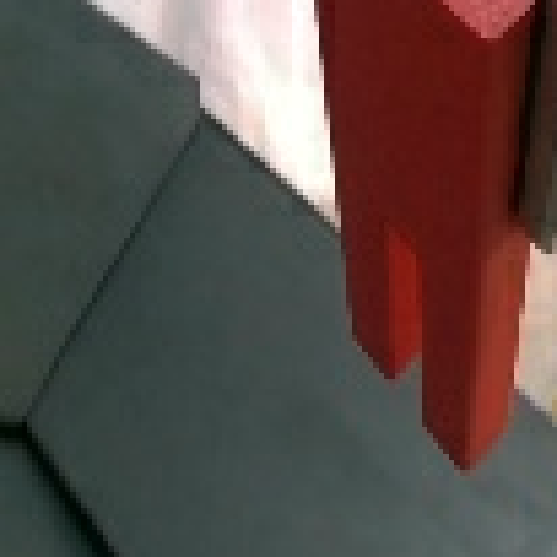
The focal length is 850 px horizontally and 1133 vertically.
[request] the depth at the point at 240,473? (Unit: inches) Leave out the unit.
[reply] 17.1
[request] what depth is the point at 446,370 at
(Unit: inches) Leave out the unit.
[reply] 6.3
[request] How far is the point at 181,100 from me, looking through this camera? (Unit: inches) Leave out the unit.
[reply] 23.7
[request] How far is it from the point at 446,370 over to the point at 305,354? (Unit: inches) Leave out the unit.
[reply] 12.5
[request] Please report the distance between the lens and the point at 181,386. (Unit: inches) Leave out the unit.
[reply] 18.5
[request] Distance of the point at 256,310 from the lens? (Unit: inches) Leave out the unit.
[reply] 19.6
[request] Judge whether the point at 18,89 lies more than 40 in away from the camera. Yes or no?
[reply] No.
